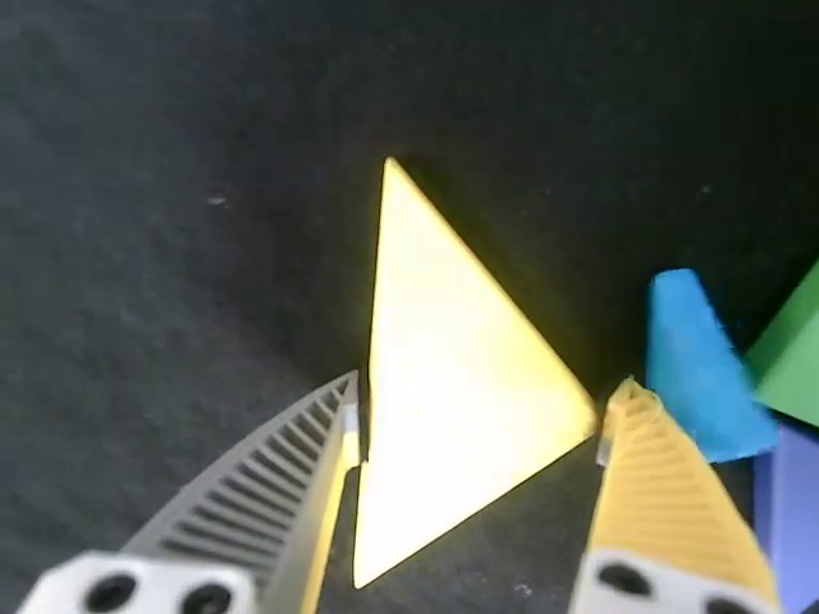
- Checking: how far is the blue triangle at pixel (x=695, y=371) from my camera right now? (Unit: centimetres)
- Depth: 10.8 centimetres.
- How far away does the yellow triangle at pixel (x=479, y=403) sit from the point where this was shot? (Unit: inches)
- I'd estimate 4.4 inches.
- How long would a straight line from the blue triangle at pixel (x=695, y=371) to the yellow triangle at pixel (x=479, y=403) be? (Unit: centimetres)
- approx 4.0 centimetres
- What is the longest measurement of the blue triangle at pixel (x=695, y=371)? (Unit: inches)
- close to 1.4 inches
